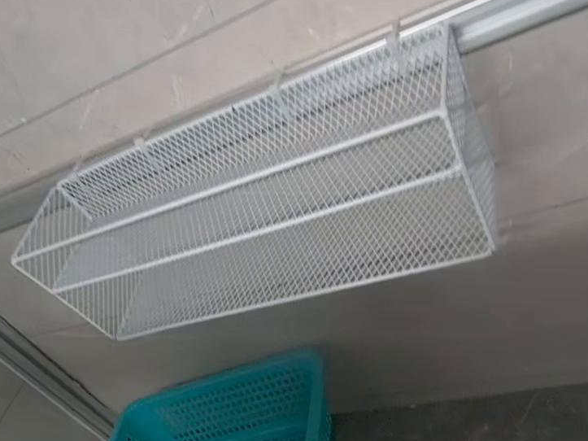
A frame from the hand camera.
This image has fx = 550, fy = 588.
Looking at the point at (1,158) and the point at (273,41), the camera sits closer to the point at (273,41).
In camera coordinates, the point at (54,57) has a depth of 56.4 centimeters.
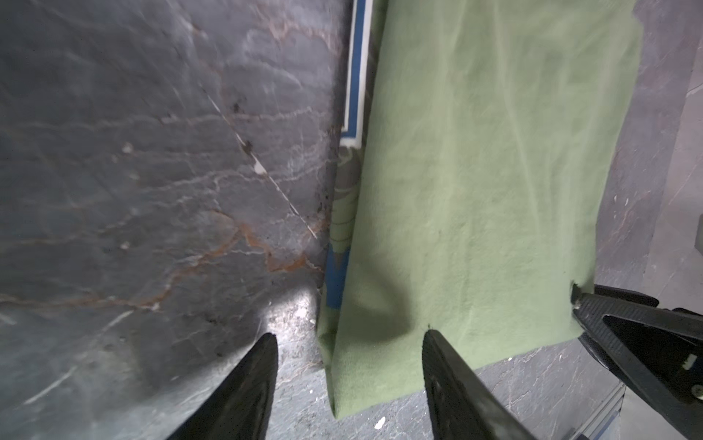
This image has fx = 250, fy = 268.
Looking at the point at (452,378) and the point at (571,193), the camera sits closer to the point at (452,378).
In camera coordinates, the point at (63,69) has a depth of 6.6 centimeters.
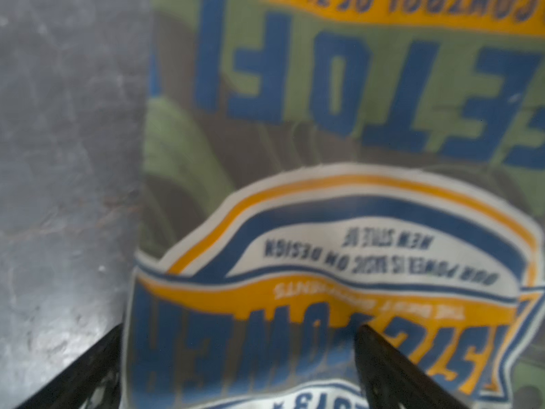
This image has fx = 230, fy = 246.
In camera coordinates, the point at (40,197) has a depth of 6.9 centimeters.
